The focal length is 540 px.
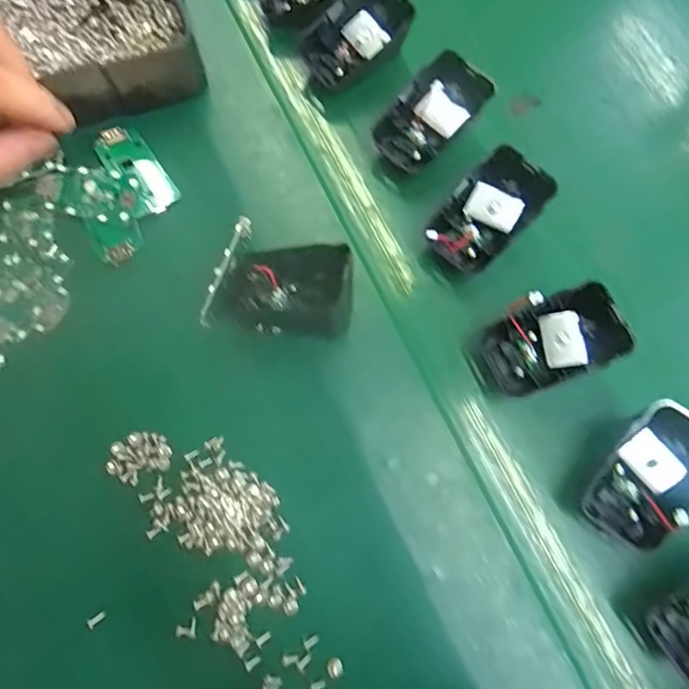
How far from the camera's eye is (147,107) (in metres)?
0.334

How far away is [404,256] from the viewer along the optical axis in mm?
338

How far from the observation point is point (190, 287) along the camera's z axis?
33.0 cm

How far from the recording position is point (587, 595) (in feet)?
0.962

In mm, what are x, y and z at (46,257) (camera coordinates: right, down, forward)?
(-178, -52, 313)

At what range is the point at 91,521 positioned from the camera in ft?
1.159

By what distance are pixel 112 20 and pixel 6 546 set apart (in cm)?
35.0

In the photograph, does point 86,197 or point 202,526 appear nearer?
point 202,526

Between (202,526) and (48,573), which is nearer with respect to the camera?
(202,526)

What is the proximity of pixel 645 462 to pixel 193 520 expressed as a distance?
9.33 inches

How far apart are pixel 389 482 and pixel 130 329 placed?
19.2 centimetres

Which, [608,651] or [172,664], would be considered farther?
[172,664]

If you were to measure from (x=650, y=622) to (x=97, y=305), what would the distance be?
13.73 inches

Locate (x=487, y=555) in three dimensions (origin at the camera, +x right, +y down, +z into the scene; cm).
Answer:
(7.3, 10.9, 28.8)

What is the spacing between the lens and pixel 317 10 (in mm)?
339

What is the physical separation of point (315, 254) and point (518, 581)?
200 mm

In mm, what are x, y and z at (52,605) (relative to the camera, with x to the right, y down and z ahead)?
(-184, 165, 334)

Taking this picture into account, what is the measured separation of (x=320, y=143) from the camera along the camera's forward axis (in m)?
0.348

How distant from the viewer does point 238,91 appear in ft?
1.122

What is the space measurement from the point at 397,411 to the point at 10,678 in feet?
0.913

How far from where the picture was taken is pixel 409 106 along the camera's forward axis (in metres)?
0.335
